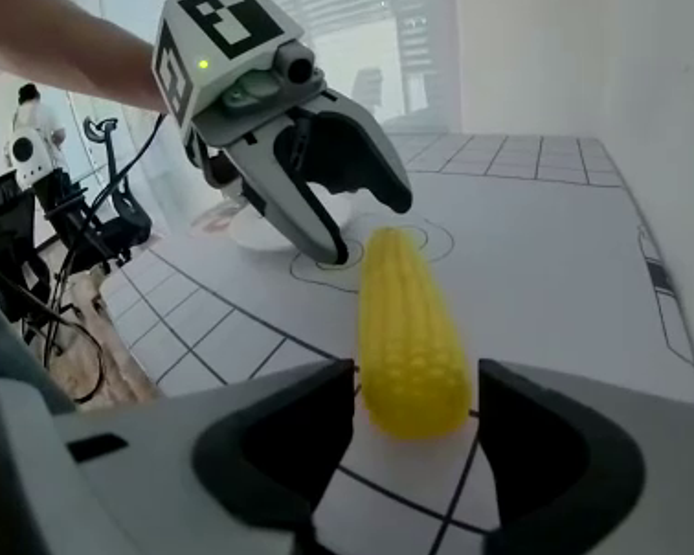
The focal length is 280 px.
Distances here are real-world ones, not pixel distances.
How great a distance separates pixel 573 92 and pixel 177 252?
26.84 inches

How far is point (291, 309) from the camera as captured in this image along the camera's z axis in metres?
0.22

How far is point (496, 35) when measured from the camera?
32.3cm

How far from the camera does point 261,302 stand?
0.783 ft

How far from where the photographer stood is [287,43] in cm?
13.8

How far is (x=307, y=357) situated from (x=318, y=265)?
96 mm

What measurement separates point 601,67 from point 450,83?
29.3 cm

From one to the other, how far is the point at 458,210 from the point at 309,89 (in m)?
0.19

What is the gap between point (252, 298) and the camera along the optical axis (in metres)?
0.25

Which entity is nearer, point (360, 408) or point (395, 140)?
point (360, 408)

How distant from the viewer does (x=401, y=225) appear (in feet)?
0.90

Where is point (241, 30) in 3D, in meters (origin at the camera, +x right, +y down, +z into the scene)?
(-0.070, -0.137, 0.123)

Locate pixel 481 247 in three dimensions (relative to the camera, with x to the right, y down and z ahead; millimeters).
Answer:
(113, -24, 213)

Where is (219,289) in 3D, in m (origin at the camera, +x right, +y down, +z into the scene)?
(-0.123, 0.013, 0.269)

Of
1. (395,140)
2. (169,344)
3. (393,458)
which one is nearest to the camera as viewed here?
(393,458)

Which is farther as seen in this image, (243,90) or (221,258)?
(221,258)

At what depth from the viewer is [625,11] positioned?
0.444ft

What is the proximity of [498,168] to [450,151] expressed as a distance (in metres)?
0.12

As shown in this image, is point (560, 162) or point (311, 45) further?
point (311, 45)

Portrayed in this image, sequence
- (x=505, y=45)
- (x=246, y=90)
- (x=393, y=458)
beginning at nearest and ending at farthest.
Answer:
(x=393, y=458)
(x=246, y=90)
(x=505, y=45)

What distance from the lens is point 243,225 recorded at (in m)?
0.34

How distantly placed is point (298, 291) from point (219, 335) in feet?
0.24

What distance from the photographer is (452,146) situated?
1.420 ft
